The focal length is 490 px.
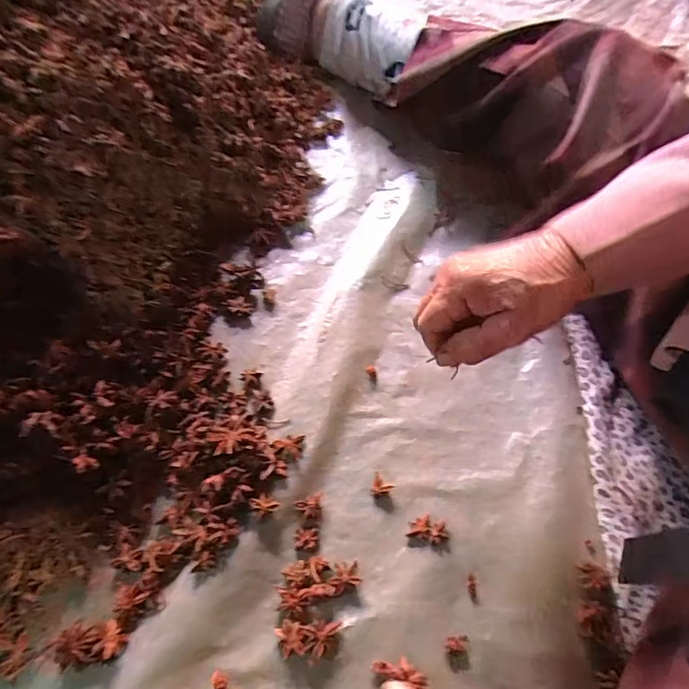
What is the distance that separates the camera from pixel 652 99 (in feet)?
1.45

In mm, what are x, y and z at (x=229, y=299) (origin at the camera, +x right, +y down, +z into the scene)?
(-112, -44, 478)

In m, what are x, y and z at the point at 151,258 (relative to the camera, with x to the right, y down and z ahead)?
(-0.183, -0.082, 0.465)

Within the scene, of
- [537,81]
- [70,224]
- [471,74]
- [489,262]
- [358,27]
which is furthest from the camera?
[358,27]

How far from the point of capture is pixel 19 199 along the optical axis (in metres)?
0.38

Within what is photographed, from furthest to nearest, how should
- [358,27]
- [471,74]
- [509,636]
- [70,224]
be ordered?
[358,27] → [471,74] → [70,224] → [509,636]

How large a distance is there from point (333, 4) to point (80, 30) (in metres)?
0.32

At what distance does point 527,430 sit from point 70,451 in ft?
1.23

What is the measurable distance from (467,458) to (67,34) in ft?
1.69

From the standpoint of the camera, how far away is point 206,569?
359 mm

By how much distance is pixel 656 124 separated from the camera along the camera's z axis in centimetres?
41.0

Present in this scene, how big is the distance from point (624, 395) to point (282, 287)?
34.1cm

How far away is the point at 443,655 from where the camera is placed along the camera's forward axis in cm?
35.4

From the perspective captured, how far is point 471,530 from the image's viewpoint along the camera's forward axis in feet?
1.30

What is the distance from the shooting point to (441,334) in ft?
1.10

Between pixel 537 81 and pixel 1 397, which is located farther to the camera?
pixel 537 81

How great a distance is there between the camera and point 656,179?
12.00 inches

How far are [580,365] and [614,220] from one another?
0.20 metres

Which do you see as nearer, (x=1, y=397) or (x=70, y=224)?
(x=1, y=397)

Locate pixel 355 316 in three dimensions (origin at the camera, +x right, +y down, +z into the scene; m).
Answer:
(0.010, -0.027, 0.475)

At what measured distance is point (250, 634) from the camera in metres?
0.35

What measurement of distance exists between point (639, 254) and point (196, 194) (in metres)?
0.40

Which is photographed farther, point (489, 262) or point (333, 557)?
point (333, 557)
